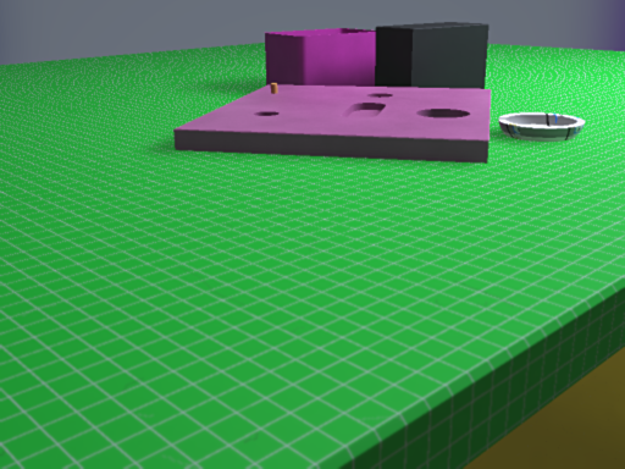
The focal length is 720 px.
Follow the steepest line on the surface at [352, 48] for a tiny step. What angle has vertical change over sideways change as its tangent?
90°
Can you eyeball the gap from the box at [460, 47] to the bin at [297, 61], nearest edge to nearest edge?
1.6 inches
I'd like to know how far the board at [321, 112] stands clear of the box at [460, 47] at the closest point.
0.5 inches
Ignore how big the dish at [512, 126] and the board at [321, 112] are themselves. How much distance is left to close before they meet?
0.2 inches
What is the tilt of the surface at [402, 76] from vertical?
0°
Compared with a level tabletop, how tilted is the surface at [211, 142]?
90°
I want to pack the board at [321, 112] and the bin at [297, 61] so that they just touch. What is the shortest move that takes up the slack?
1.4 inches
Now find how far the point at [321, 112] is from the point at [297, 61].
7.1 inches
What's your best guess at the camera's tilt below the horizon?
19°
